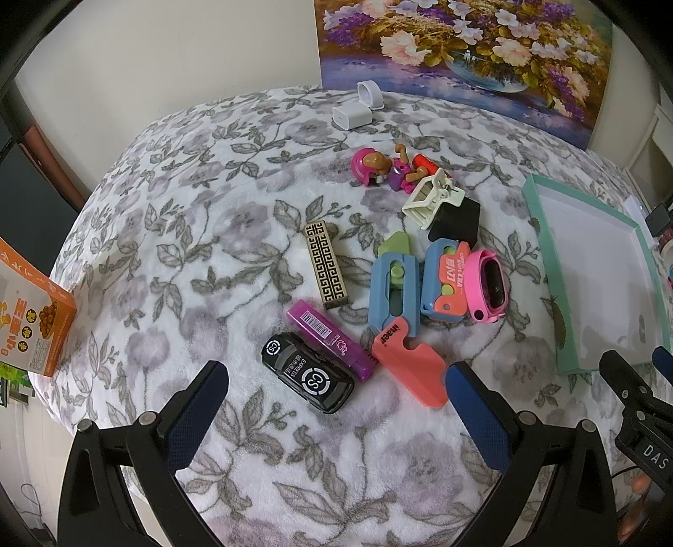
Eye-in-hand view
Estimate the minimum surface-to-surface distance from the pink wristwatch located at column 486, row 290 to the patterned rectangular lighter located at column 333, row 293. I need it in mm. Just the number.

91

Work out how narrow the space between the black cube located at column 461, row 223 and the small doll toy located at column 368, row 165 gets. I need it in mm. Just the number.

45

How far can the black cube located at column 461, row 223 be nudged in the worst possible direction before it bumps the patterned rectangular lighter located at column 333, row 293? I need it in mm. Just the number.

84

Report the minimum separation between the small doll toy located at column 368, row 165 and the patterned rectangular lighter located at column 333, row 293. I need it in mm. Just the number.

66

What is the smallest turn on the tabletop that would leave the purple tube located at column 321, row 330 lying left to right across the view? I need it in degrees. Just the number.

40

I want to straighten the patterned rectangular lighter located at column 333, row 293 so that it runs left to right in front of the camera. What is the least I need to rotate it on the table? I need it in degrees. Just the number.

75

